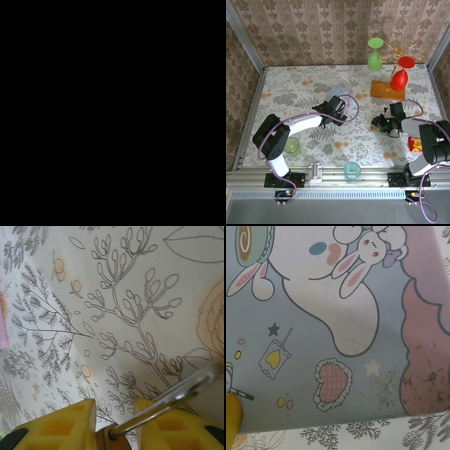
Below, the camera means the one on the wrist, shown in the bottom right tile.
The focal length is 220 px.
> gripper to the tin box at [330, 301] move?? left right up down fwd back
[mm]
7 left / 40 up / 17 forward
